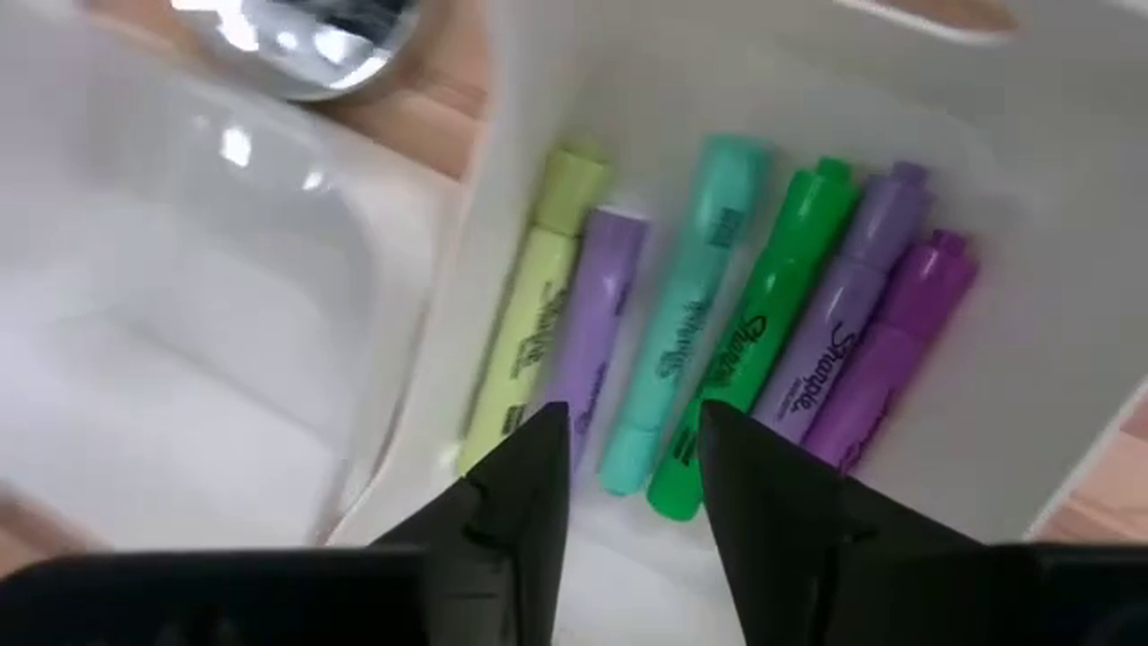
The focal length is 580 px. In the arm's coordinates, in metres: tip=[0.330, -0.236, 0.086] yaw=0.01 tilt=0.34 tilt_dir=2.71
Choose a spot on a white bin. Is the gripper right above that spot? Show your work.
White bin: at (198, 307)
Where the gripper would land: (690, 339)
Gap right in the picture ≈ -0.204 m
Gap up in the picture ≈ -0.004 m
Picture right, in the arm's axes = (cos(yaw), sin(yaw)) = (cos(0.01), sin(0.01)) = (1.000, 0.010)
Picture up, in the arm's axes = (-sin(yaw), cos(yaw)) = (-0.010, 1.000)
Move = gap right × picture right + gap up × picture up = -0.204 × (1.000, 0.010) + (-0.004) × (-0.010, 1.000) = (-0.204, -0.006) m
Goal = tip + move = (0.330, -0.236) + (-0.204, -0.006) = (0.126, -0.242) m
Distance to move = √((-0.204)² + (-0.006)²) = 0.204 m
Lined up (within 0.02 m)? 0.204 ≥ 0.02, so no
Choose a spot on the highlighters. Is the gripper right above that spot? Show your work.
Highlighters: at (756, 320)
Where the gripper would land: (690, 339)
Gap right in the picture ≈ 0.019 m
Gap up in the picture ≈ 0.007 m
Picture right, in the arm's axes = (cos(yaw), sin(yaw)) = (cos(0.01), sin(0.01)) = (1.000, 0.010)
Picture up, in the arm's axes = (-sin(yaw), cos(yaw)) = (-0.010, 1.000)
Move = gap right × picture right + gap up × picture up = 0.019 × (1.000, 0.010) + 0.007 × (-0.010, 1.000) = (0.019, 0.007) m
Goal = tip + move = (0.330, -0.236) + (0.019, 0.007) = (0.349, -0.229) m
Distance to move = √(0.019² + 0.007²) = 0.02025 m
Lined up (within 0.02 m)? 0.02025 ≥ 0.02, so no
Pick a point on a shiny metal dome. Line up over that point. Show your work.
Shiny metal dome: at (316, 36)
Where the gripper would land: (690, 339)
Gap right in the picture ≈ -0.121 m
Gap up in the picture ≈ 0.091 m
Picture right, in the arm's axes = (cos(yaw), sin(yaw)) = (cos(0.01), sin(0.01)) = (1.000, 0.010)
Picture up, in the arm's axes = (-sin(yaw), cos(yaw)) = (-0.010, 1.000)
Move = gap right × picture right + gap up × picture up = -0.121 × (1.000, 0.010) + 0.091 × (-0.010, 1.000) = (-0.122, 0.090) m
Goal = tip + move = (0.330, -0.236) + (-0.122, 0.090) = (0.208, -0.146) m
Distance to move = √((-0.122)² + 0.090²) = 0.152 m
Already lined up (within 0.02 m)? 0.152 ≥ 0.02, so no
